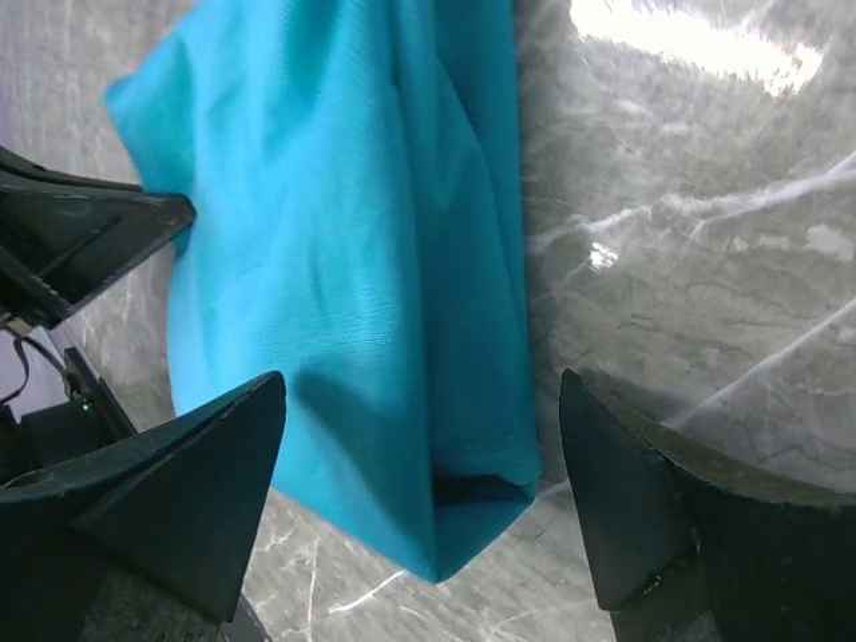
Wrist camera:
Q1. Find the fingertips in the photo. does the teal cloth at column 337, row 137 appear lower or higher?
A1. higher

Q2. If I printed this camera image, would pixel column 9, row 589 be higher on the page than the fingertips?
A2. no

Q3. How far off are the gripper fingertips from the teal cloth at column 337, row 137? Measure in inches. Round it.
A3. 3 inches

